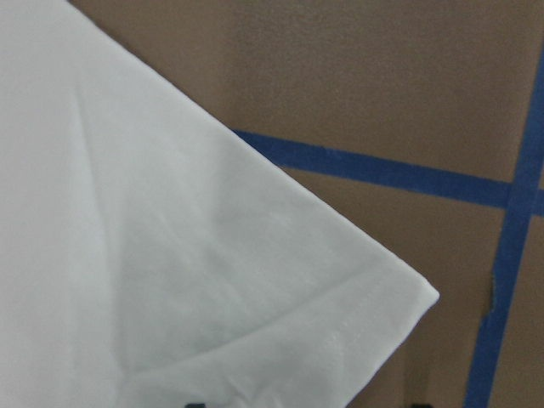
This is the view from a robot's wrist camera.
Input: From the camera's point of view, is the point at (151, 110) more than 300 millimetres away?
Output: No.
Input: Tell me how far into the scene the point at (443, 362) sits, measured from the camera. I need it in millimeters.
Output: 153
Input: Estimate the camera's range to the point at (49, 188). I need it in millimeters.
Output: 148
